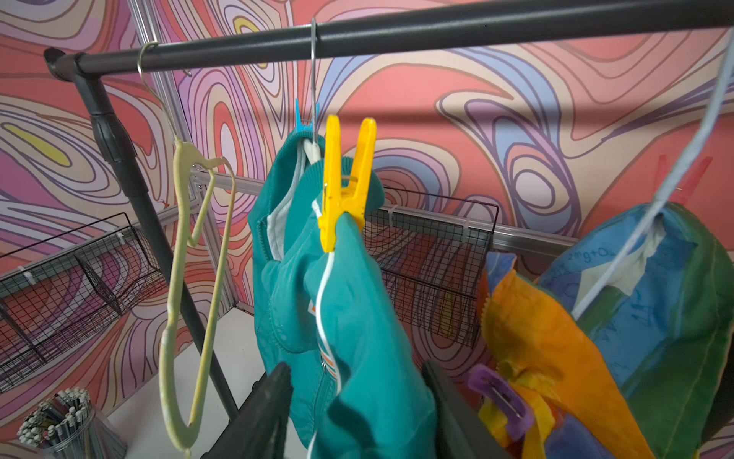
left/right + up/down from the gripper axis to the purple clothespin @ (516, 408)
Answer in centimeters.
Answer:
right by 7.0 centimeters / down by 2.8 centimeters
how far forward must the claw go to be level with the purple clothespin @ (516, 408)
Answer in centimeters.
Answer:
about 0.6 centimeters
